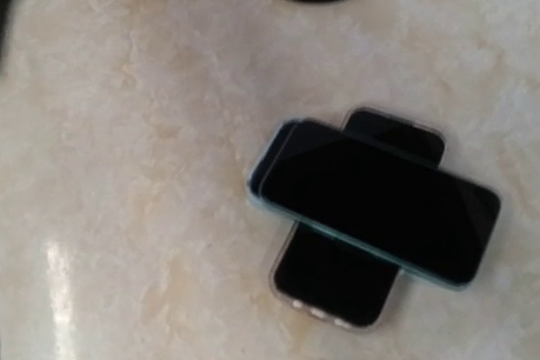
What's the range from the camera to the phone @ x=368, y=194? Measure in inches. 14.7 inches from the camera.
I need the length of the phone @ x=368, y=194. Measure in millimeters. It's about 146 millimeters long.
